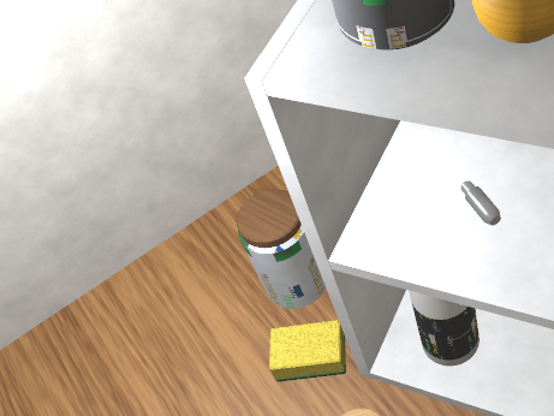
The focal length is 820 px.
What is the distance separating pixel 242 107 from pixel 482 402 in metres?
0.577

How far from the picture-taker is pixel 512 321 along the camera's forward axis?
0.940 m

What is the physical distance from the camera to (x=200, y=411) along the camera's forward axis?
996 mm

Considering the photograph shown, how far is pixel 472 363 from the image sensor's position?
92.2cm

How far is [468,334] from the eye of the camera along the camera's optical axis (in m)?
0.886

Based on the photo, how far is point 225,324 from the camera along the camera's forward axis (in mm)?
1064

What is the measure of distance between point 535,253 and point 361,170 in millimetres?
186

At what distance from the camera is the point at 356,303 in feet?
2.832

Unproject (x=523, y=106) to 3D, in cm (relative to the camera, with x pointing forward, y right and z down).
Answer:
(51.9, 16.0, -6.6)

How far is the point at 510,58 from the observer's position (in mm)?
549

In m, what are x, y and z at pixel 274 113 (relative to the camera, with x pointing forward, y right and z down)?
(0.624, -0.002, -0.072)

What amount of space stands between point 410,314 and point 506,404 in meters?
0.162

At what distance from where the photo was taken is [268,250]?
37.38 inches
